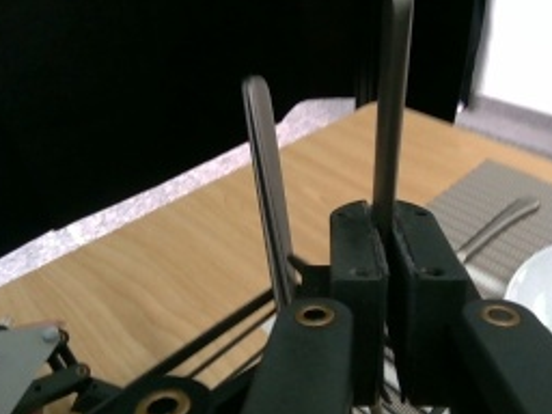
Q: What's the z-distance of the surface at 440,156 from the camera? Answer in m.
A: Depth: 0.483 m.
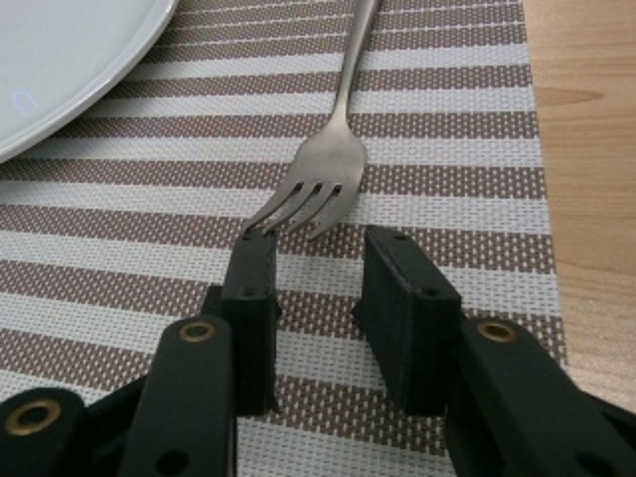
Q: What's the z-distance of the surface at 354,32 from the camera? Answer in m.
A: Depth: 0.167 m.
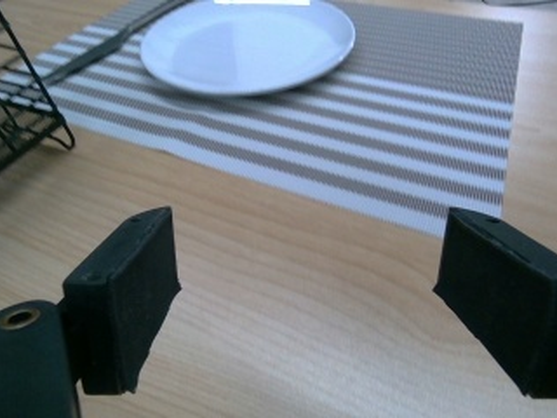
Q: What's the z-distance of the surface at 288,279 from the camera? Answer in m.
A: Depth: 0.203 m.
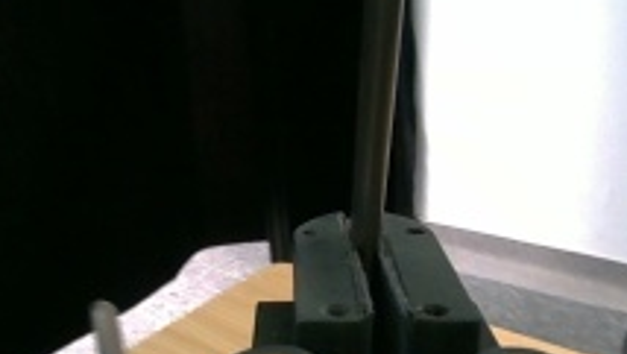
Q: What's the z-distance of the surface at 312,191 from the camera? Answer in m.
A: Depth: 1.686 m.
